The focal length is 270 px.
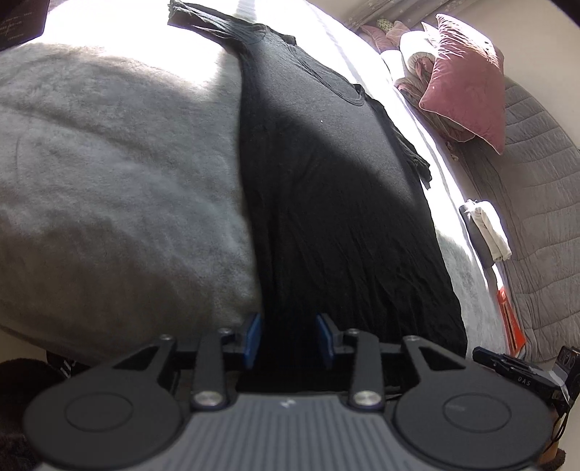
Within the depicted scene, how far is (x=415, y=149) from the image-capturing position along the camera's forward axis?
0.578m

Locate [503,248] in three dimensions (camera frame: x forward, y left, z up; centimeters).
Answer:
(58.3, -60.3, 2.1)

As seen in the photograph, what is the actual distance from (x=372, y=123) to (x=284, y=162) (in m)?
0.321

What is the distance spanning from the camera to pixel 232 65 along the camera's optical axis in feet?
0.862

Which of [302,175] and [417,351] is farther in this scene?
[302,175]

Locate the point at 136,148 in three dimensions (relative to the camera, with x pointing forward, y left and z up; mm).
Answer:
(153, 102, 73)

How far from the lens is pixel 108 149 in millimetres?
139

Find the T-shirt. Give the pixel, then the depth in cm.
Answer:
(326, 199), 25.2 cm

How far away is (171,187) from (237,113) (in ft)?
0.392

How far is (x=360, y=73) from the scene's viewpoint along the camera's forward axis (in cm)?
64.1

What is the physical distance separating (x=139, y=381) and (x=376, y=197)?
321 mm

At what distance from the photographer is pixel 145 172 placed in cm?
15.2

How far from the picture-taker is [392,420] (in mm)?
52

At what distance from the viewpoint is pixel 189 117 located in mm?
193

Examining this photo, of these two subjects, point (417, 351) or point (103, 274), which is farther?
point (103, 274)

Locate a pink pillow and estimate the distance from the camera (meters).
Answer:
[468, 87], 0.739 meters

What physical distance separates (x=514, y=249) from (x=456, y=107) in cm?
60.3

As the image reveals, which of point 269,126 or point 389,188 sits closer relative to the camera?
point 269,126

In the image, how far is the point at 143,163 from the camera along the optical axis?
0.153 m
